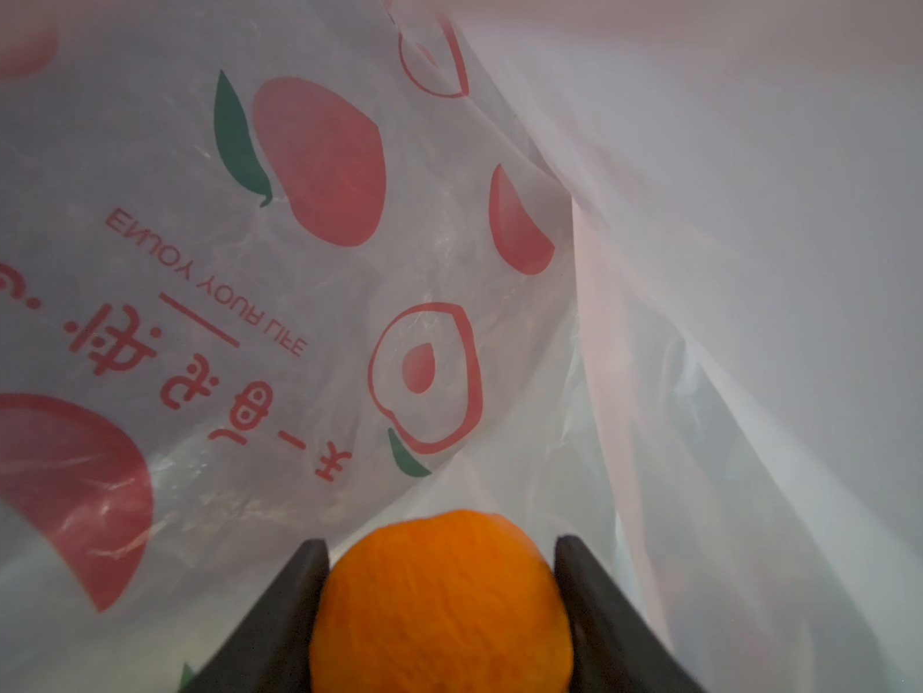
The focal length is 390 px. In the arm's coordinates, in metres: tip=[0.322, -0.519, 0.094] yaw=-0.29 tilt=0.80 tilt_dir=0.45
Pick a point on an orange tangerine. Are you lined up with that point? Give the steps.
Orange tangerine: at (441, 599)
Going straight down, the gripper lands at: (429, 562)
Offset right in the picture ≈ -0.013 m (as if seen from straight overhead; perspective puts the point's pixel right of the landing spot)
Offset up in the picture ≈ 0.005 m (as if seen from straight overhead; perspective puts the point's pixel below the landing spot)
Picture right, in the arm's axes = (cos(yaw), sin(yaw)) = (cos(-0.29), sin(-0.29)) = (0.958, -0.286)
Picture up, in the arm's axes = (-sin(yaw), cos(yaw)) = (0.286, 0.958)
Move = offset right × picture right + offset up × picture up = -0.013 × (0.958, -0.286) + 0.005 × (0.286, 0.958) = (-0.011, 0.009) m
Goal = tip + move = (0.322, -0.519) + (-0.011, 0.009) = (0.311, -0.510) m
Length of the move = √((-0.011)² + 0.009²) = 0.014 m
Lined up (within 0.02 m)? 0.014 < 0.02, so yes
